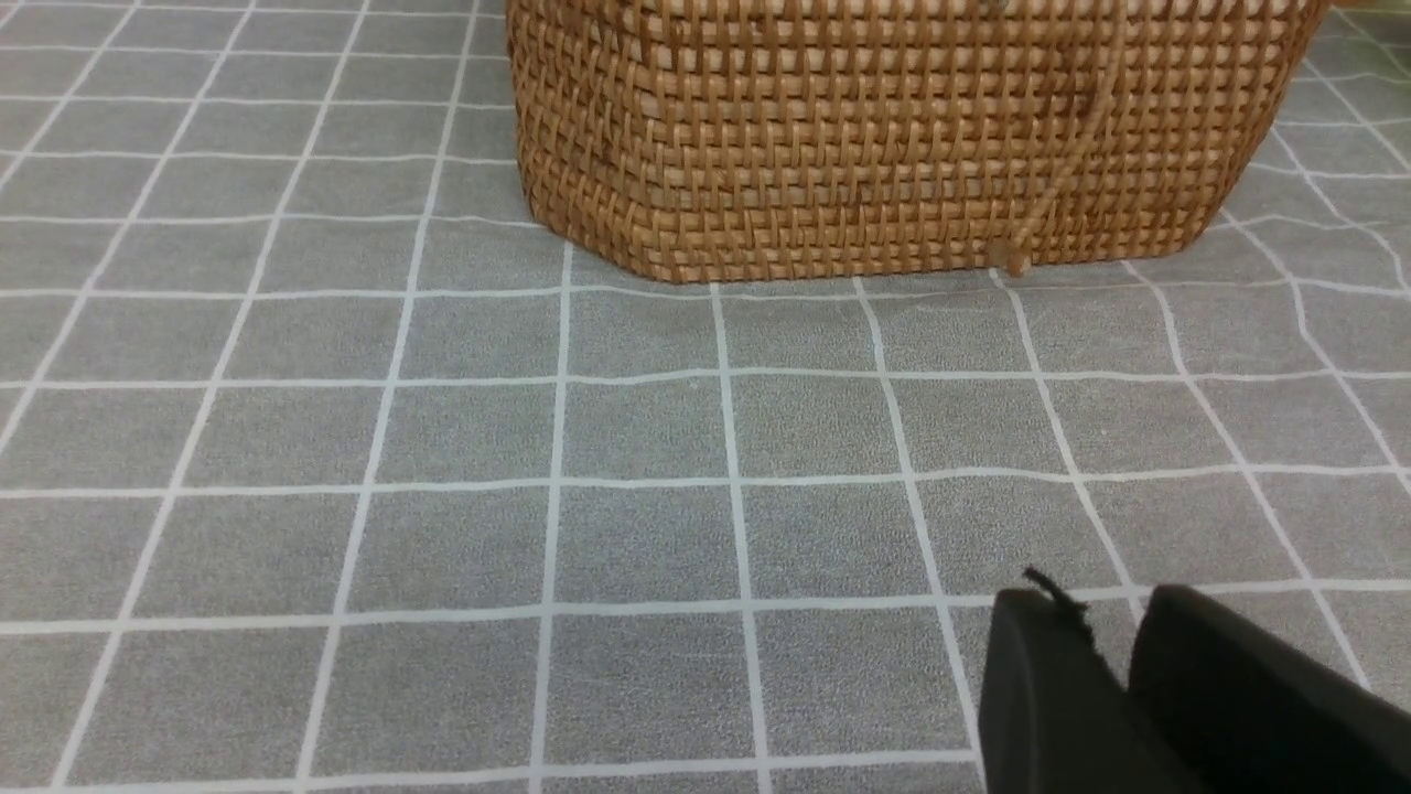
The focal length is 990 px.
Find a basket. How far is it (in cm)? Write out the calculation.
Position in the image: (772, 139)
Opposite edges: (517, 141), (1260, 141)
Size in pixels = 1260 - 517 = 743 px
True size ≈ 24.5 cm
Distance from the camera = focal length · true size / size in pixels = 990 · 24.5 / 743 = 32.6 cm
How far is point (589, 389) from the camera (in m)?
0.291
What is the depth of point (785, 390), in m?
0.295
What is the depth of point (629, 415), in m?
0.285
